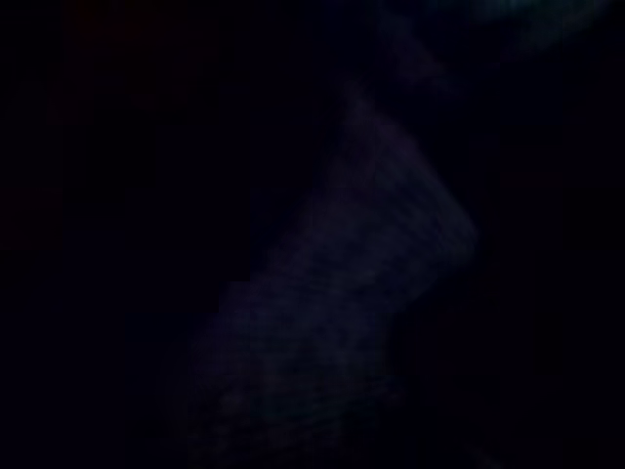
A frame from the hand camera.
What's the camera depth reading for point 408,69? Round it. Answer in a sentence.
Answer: The camera is 8 centimetres from point 408,69.
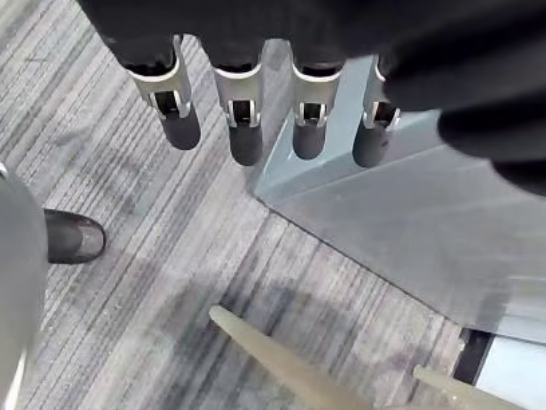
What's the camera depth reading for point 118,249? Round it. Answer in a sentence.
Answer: The camera is 60 centimetres from point 118,249.
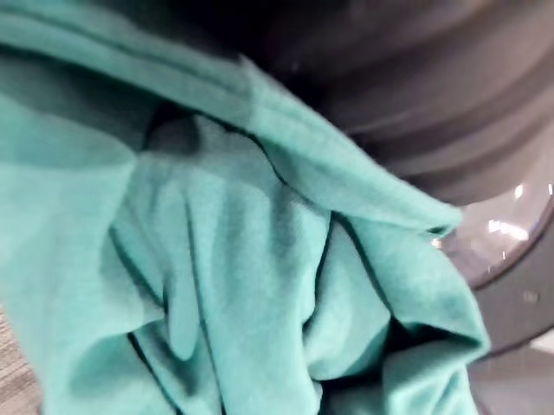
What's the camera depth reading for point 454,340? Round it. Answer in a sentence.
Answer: The camera is 7 centimetres from point 454,340.
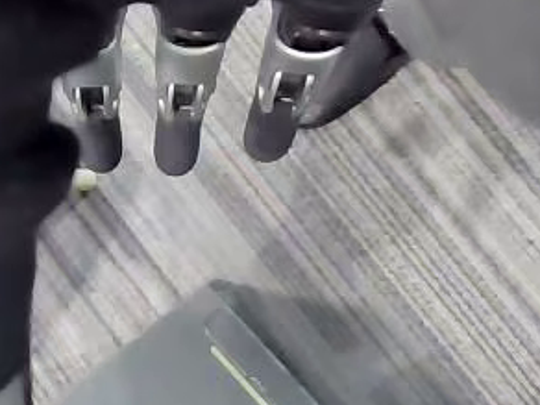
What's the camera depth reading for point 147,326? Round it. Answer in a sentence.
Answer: The camera is 63 centimetres from point 147,326.
